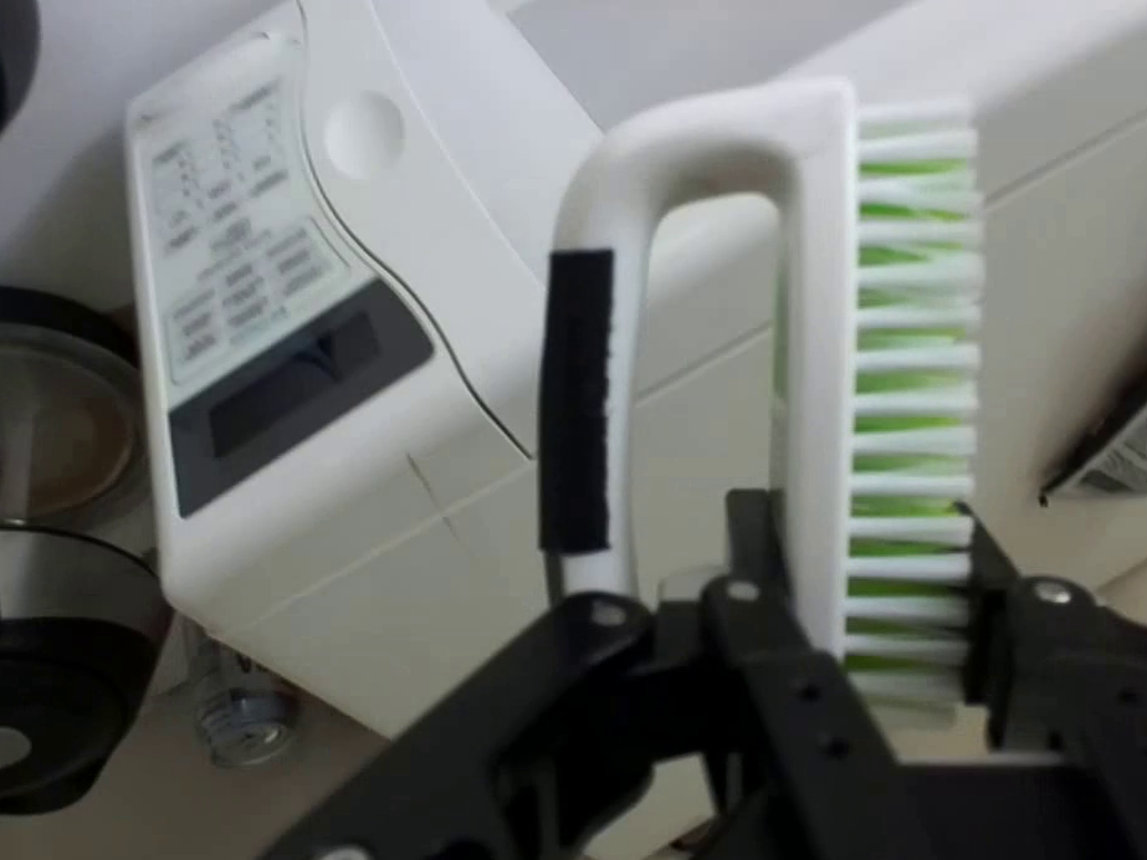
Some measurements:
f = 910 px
Next: overall length of the black strip at [572, 443]. (in centimeters) Round it. Format: JSON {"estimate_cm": 5}
Tell me if the black strip at [572, 443] would slide into a 2.6 centimeters opening without touching the sides. Format: JSON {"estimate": true}
depth from camera for the black strip at [572, 443]
(in centimeters) Round it. Format: JSON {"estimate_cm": 14}
Give an estimate of the distance between the black strip at [572, 443] and the white plastic scrubbing brush at [859, 169]. (in centimeters) Round it. Format: JSON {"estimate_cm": 6}
